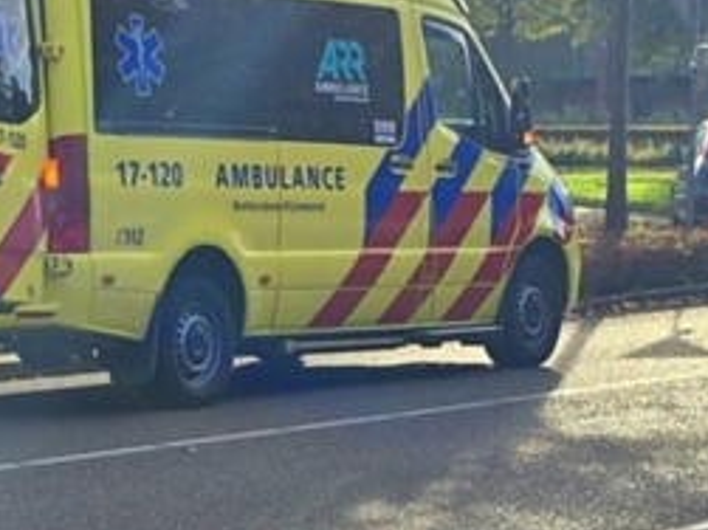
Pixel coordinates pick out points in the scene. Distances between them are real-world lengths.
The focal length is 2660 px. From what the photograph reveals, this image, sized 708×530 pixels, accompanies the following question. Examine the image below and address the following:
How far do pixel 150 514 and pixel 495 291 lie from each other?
22.3ft

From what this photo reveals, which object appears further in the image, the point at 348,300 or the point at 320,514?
the point at 348,300

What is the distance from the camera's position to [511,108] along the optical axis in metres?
17.4

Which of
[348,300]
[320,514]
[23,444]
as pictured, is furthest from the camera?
[348,300]

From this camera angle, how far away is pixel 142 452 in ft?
41.6

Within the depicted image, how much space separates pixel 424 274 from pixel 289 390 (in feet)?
3.78

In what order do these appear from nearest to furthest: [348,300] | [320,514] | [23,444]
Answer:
[320,514]
[23,444]
[348,300]

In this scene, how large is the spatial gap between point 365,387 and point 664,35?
2168 inches

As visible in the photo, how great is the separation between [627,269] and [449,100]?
8020 mm

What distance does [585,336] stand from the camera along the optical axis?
67.2 feet

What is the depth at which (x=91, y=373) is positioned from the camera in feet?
56.5

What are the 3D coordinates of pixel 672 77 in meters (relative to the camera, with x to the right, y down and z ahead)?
(9.30, -5.48, 79.33)

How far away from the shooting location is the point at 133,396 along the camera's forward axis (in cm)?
1488

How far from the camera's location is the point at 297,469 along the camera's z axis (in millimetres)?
12229

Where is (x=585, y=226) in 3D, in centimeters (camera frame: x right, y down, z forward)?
(274, -45, 3203)

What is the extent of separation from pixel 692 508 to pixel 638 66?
67173mm

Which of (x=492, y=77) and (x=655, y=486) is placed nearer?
(x=655, y=486)

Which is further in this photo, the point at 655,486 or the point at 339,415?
the point at 339,415

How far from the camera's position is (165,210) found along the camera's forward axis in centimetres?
1432

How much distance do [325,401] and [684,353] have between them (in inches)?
162

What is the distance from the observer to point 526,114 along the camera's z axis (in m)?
17.5

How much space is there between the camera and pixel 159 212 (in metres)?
14.3

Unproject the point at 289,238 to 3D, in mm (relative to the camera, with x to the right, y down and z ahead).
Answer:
(-373, -154, 15336)
